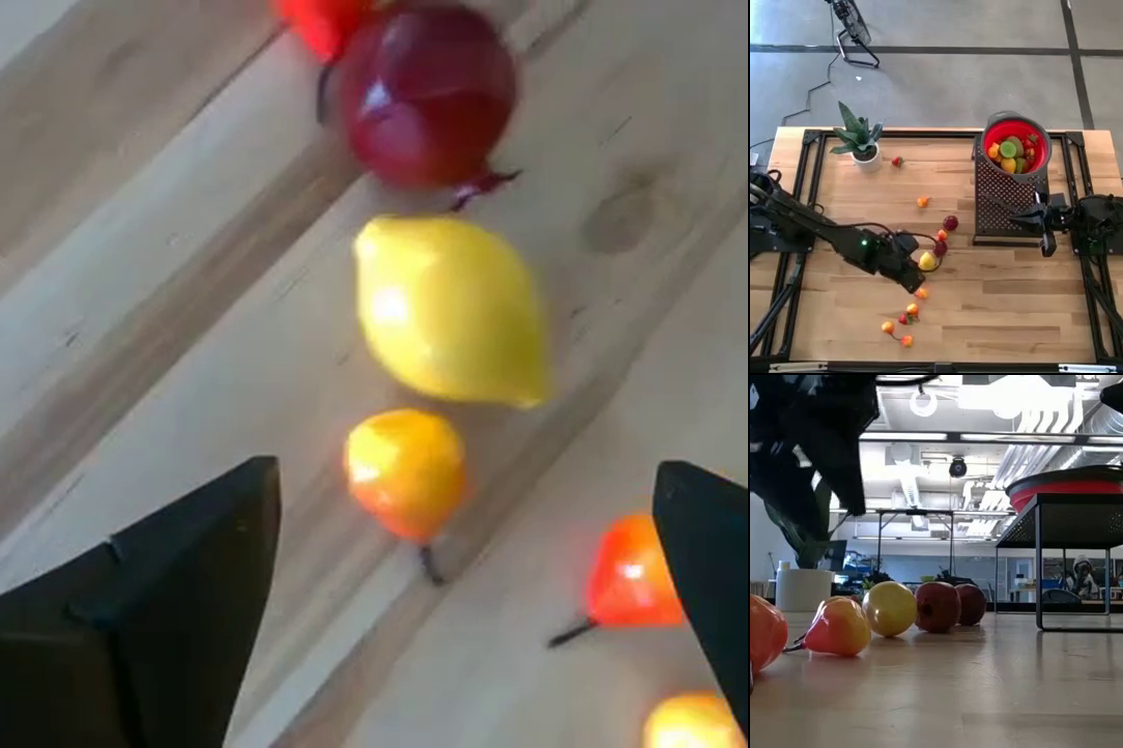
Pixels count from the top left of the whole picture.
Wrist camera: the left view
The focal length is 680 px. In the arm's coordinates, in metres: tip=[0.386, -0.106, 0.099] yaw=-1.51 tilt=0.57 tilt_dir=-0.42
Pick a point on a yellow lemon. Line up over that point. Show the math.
Yellow lemon: at (452, 312)
Spot straight below the gripper: (380, 492)
Gap right in the image ≈ 0.014 m
Gap up in the image ≈ 0.041 m
Image right, in the arm's axes = (cos(yaw), sin(yaw)) = (cos(-1.51), sin(-1.51)) = (0.061, -0.998)
Image up, in the arm's axes = (-sin(yaw), cos(yaw)) = (0.998, 0.061)
Move = gap right × image right + gap up × image up = 0.014 × (0.061, -0.998) + 0.041 × (0.998, 0.061) = (0.042, -0.011) m
New position = tip + move = (0.386, -0.106) + (0.042, -0.011) = (0.428, -0.117) m
Length of the move = √(0.042² + (-0.011)²) = 0.043 m
Lined up before the move (within 0.02 m)? 0.043 ≥ 0.02, so no
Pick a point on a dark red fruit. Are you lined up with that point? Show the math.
Dark red fruit: at (428, 94)
Spot straight below the gripper: (380, 492)
Gap right in the image ≈ 0.006 m
Gap up in the image ≈ 0.091 m
Image right, in the arm's axes = (cos(yaw), sin(yaw)) = (cos(-1.51), sin(-1.51)) = (0.061, -0.998)
Image up, in the arm's axes = (-sin(yaw), cos(yaw)) = (0.998, 0.061)
Move = gap right × image right + gap up × image up = 0.006 × (0.061, -0.998) + 0.091 × (0.998, 0.061) = (0.091, 0.000) m
New position = tip + move = (0.386, -0.106) + (0.091, 0.000) = (0.477, -0.106) m
Length of the move = √(0.091² + 0.000²) = 0.091 m
Lined up (within 0.02 m)? 0.091 ≥ 0.02, so no
